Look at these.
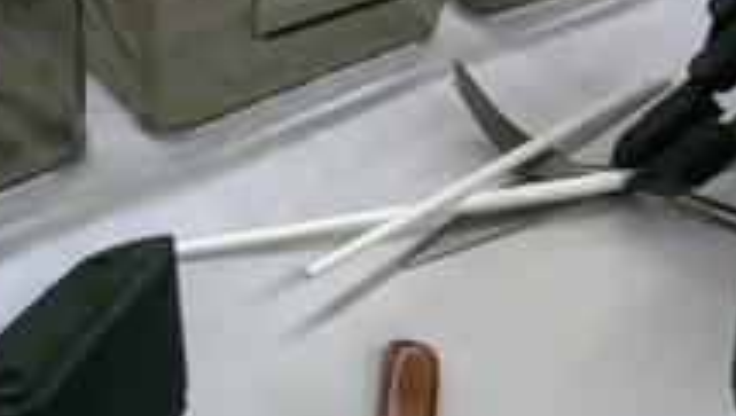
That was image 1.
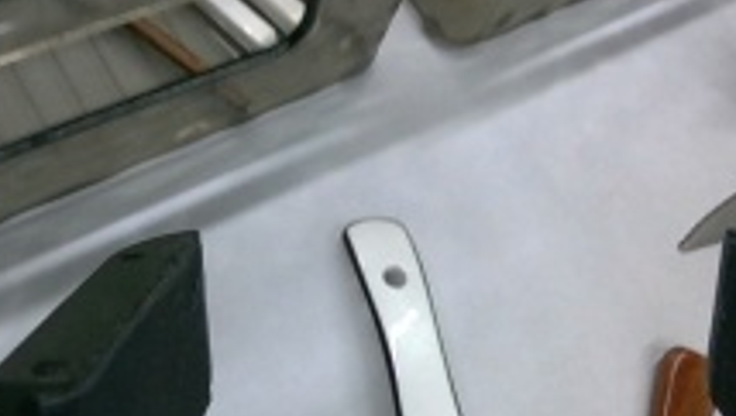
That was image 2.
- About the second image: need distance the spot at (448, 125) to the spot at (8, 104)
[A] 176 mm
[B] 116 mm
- B
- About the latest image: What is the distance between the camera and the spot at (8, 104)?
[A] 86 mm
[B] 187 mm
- B
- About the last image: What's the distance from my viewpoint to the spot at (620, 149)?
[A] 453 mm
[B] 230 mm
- B
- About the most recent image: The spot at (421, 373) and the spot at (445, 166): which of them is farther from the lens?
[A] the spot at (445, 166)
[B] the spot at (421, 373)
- A
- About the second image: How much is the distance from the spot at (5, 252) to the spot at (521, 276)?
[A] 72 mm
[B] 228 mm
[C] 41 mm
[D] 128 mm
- D
